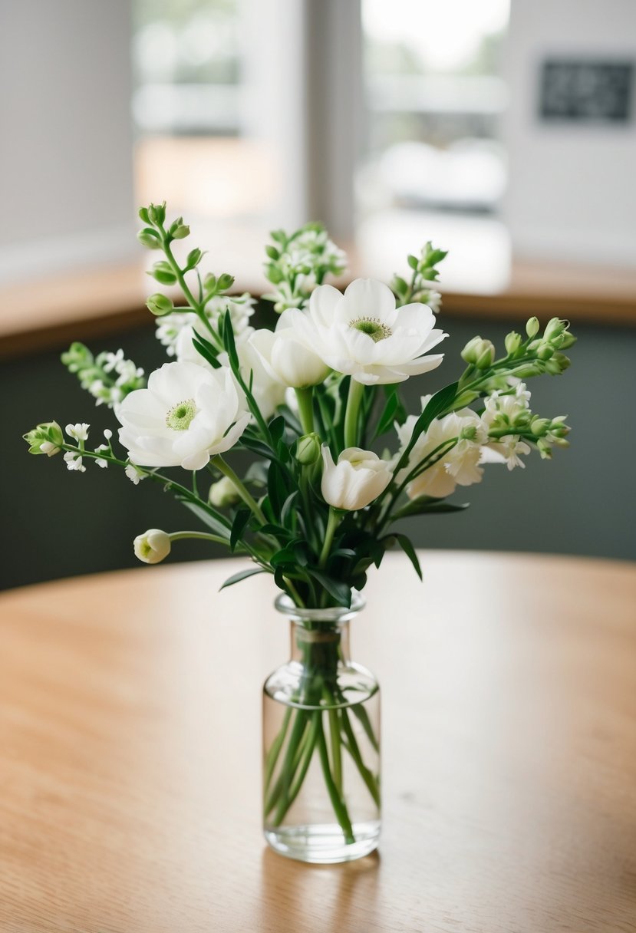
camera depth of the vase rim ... 90.6 cm
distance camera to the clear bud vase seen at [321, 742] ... 92.4 cm
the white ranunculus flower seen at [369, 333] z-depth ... 84.1 cm
